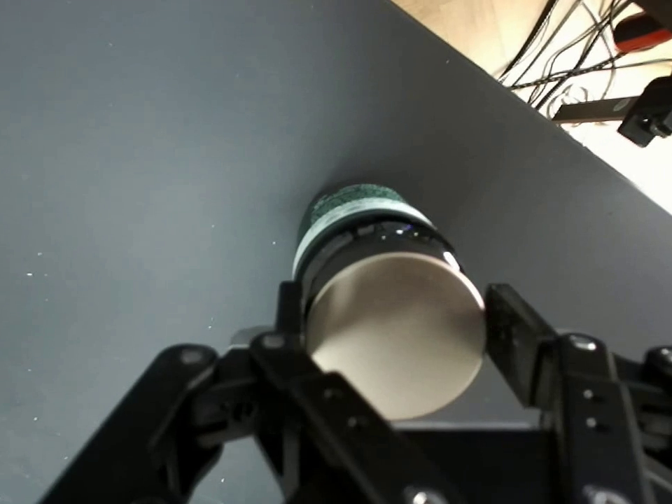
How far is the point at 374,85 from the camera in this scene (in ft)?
0.824

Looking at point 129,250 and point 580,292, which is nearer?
point 129,250

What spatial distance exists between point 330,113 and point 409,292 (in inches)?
5.06

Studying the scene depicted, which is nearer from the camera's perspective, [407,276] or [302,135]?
[407,276]

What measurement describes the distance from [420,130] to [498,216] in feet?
0.200

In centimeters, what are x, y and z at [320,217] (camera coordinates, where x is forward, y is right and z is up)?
(21.8, -0.7, 1.5)

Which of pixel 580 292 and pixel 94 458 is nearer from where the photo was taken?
pixel 94 458

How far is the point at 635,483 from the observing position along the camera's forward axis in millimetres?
75

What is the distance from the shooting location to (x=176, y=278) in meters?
0.268

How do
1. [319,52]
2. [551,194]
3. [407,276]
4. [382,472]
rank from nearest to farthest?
[382,472], [407,276], [319,52], [551,194]

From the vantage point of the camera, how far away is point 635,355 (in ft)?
0.967

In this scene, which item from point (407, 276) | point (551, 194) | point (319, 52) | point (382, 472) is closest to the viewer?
point (382, 472)

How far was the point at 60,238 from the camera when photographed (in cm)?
25.9

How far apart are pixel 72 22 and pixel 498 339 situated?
0.232 meters

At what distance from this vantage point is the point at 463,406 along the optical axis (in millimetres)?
296

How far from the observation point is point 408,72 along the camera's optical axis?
0.822 ft

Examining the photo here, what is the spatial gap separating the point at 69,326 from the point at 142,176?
0.093 meters

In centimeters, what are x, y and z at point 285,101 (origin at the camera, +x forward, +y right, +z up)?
(25.0, -2.5, 7.3)

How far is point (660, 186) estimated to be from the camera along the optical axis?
3.997 feet

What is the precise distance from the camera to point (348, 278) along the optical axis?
154mm

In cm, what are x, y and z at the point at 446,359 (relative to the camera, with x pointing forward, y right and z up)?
(16.1, 3.4, -3.3)

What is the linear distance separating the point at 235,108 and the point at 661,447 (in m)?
0.211
